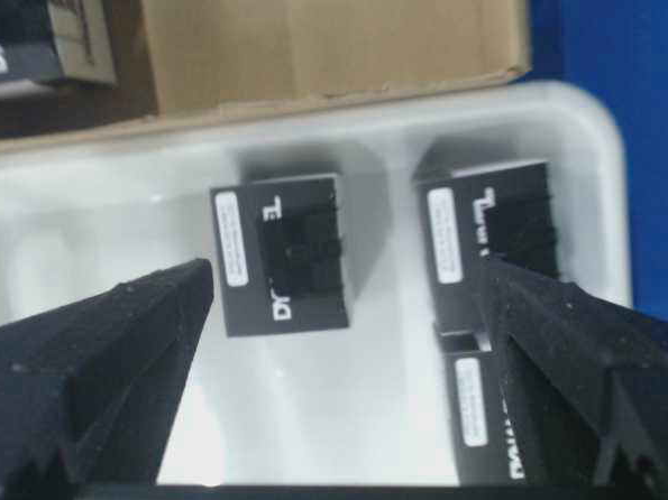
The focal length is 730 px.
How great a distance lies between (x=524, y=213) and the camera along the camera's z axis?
265 mm

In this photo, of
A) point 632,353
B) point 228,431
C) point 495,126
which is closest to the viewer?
point 632,353

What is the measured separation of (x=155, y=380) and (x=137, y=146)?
6.46 inches

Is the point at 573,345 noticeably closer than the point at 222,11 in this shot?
Yes

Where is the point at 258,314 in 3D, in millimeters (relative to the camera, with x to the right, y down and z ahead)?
(-28, 24, 272)

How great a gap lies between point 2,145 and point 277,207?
4.15 inches

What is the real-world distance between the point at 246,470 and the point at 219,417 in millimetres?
29

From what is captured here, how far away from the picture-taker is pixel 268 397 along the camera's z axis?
1.104ft

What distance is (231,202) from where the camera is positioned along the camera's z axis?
268 mm

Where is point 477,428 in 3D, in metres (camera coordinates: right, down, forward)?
(0.053, 0.066, 0.271)

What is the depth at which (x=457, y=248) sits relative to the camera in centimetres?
26.6

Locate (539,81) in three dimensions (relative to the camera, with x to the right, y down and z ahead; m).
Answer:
(0.079, -0.065, 0.284)

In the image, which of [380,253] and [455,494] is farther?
[380,253]

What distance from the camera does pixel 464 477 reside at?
0.906 ft

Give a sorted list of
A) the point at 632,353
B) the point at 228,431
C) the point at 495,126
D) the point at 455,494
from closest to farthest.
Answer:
1. the point at 455,494
2. the point at 632,353
3. the point at 495,126
4. the point at 228,431

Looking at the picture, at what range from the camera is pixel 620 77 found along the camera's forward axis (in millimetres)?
307

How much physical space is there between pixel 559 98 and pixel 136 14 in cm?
18.0

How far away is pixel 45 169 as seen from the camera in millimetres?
294

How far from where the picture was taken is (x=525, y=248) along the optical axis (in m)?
0.267

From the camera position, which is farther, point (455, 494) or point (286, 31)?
point (286, 31)

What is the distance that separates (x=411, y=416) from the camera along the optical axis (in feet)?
1.097

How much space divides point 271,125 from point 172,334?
0.153 m

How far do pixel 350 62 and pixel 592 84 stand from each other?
102 millimetres
